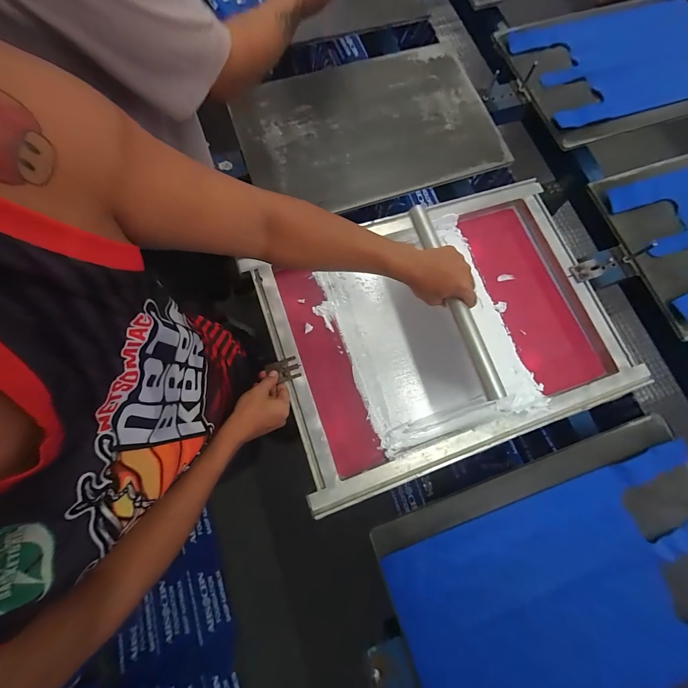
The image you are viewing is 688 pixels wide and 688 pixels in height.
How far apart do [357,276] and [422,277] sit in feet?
0.669

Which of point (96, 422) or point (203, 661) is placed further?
point (203, 661)

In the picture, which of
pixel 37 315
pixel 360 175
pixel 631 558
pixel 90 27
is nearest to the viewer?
pixel 37 315

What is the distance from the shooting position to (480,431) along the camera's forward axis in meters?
0.524

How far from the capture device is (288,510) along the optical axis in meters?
1.300

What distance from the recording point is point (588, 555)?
0.515m

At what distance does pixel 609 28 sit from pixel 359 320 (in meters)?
1.062

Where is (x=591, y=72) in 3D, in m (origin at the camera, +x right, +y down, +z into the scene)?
(0.675, -0.740, 0.818)

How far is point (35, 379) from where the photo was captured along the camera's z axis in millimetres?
176

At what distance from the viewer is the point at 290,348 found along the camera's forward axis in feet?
1.773

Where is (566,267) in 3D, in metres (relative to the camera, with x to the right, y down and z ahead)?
(0.463, -0.158, 0.622)

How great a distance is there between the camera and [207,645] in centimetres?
120.1

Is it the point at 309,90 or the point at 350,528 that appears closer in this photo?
the point at 309,90

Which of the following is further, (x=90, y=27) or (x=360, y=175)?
(x=360, y=175)

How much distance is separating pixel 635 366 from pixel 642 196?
434mm

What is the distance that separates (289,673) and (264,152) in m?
1.818

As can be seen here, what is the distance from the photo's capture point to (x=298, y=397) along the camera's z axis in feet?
1.709

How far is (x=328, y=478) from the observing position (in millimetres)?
485

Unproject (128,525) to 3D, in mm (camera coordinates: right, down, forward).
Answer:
(-183, 155, 255)

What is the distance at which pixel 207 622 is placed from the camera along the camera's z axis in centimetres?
115.9

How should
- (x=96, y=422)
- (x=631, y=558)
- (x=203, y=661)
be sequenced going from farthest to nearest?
(x=203, y=661) → (x=631, y=558) → (x=96, y=422)

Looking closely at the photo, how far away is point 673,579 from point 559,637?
219mm

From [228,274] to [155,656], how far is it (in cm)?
144.9
